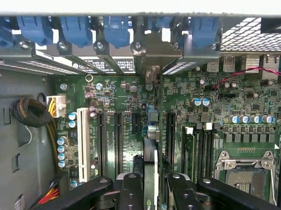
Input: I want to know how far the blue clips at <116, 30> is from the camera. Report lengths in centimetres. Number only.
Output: 8.0
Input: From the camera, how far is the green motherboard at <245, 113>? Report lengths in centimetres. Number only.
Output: 20.7
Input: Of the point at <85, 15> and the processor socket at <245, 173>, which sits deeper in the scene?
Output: processor socket at <245, 173>
